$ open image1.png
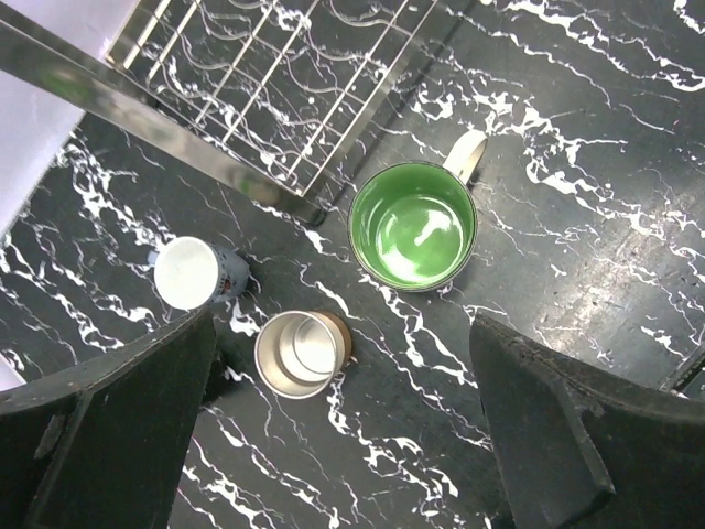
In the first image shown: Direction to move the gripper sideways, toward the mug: left.
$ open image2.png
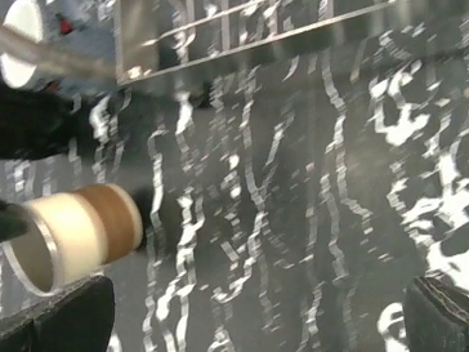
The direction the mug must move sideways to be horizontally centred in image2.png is right.
